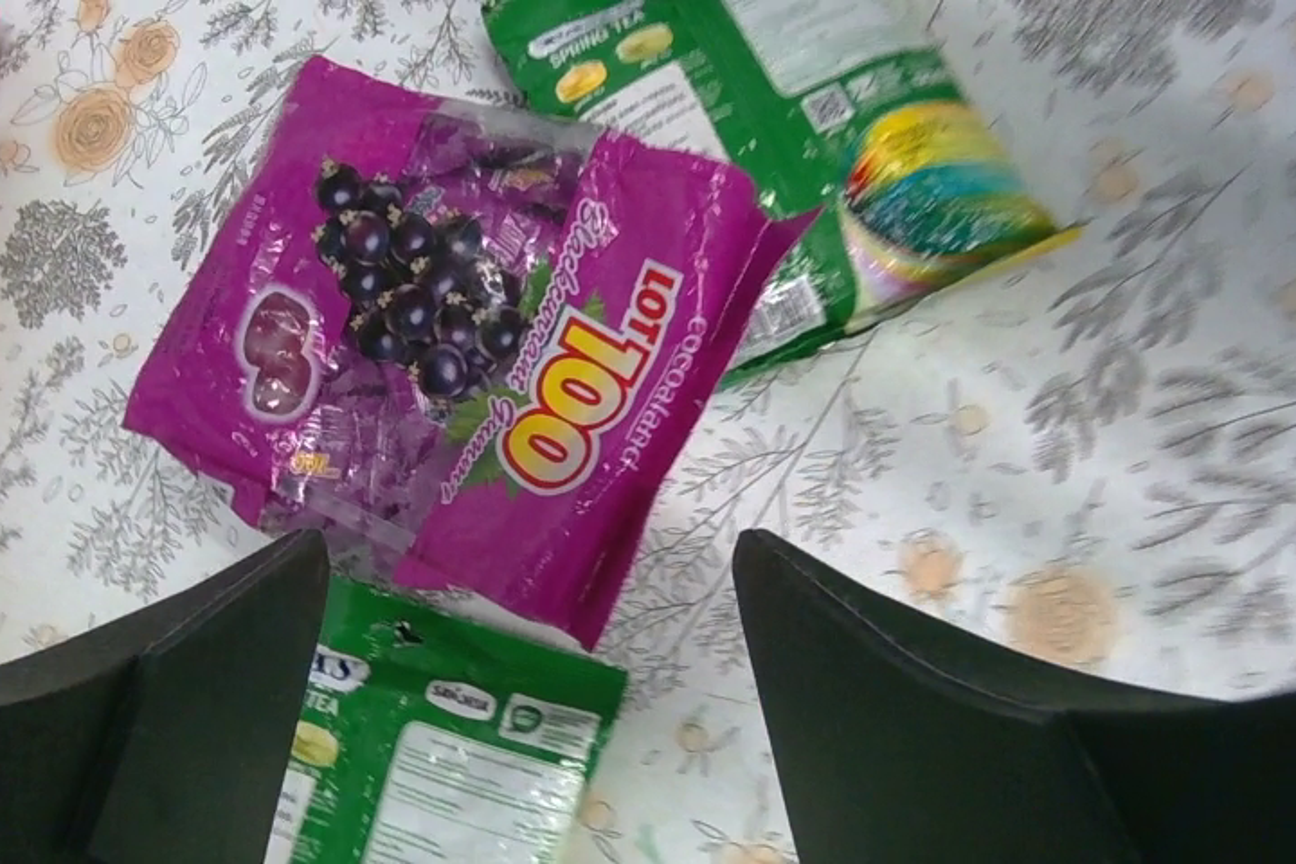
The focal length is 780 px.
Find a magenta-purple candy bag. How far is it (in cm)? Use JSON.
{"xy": [443, 351], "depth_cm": 22.2}
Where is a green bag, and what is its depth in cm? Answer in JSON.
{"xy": [459, 715], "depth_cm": 24.1}
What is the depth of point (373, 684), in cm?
24.7
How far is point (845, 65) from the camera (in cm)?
23.5
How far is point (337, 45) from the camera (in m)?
0.311
